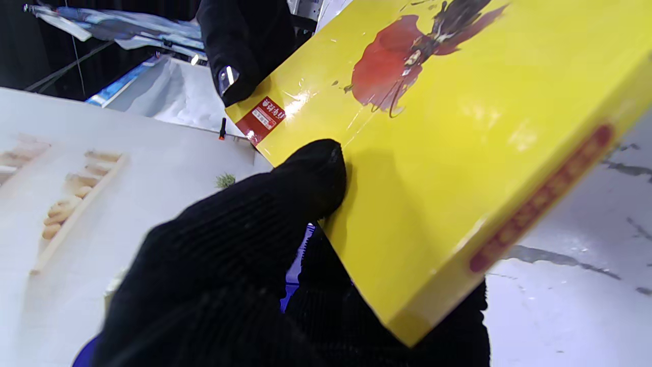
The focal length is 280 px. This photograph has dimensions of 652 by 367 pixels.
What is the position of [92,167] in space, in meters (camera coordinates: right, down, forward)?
(-0.664, -0.076, 0.824)

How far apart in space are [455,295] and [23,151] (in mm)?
1148

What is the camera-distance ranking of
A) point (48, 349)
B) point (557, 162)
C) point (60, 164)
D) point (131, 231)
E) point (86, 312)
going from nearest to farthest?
1. point (557, 162)
2. point (48, 349)
3. point (86, 312)
4. point (131, 231)
5. point (60, 164)

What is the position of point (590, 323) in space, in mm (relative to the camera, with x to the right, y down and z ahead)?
(112, 53, 110)

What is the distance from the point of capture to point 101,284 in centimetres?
57.1

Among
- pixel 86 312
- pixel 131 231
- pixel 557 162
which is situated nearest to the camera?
pixel 557 162

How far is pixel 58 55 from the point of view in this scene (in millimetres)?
3423

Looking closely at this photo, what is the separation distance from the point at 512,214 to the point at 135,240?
791mm

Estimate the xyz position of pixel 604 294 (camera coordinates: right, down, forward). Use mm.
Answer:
(115, 40, 108)

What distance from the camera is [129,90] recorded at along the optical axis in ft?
7.831

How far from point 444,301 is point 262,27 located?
8.09 inches

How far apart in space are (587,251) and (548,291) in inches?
0.98

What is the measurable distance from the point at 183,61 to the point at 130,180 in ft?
9.293

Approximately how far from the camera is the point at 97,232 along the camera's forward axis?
0.665 meters

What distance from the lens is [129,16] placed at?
5.247 ft

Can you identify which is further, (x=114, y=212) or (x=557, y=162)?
(x=114, y=212)

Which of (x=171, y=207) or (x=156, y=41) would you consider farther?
(x=156, y=41)

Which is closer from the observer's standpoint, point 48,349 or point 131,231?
point 48,349

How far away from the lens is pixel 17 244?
0.584m

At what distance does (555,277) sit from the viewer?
12.6 cm

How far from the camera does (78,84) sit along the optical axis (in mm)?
3657

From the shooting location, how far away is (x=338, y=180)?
101mm

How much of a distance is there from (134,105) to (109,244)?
2064 mm
